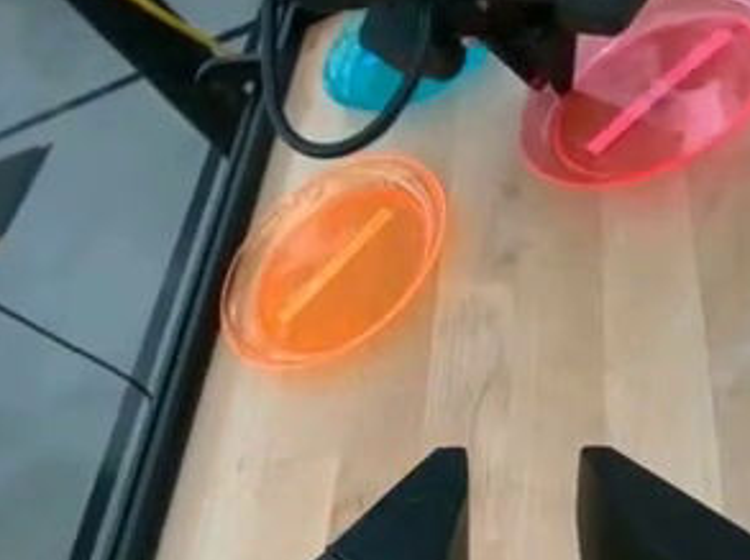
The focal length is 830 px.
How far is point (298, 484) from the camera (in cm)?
43.8
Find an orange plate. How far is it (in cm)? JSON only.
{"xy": [339, 254], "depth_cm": 51.9}
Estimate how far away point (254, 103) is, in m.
0.659
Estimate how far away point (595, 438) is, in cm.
36.9
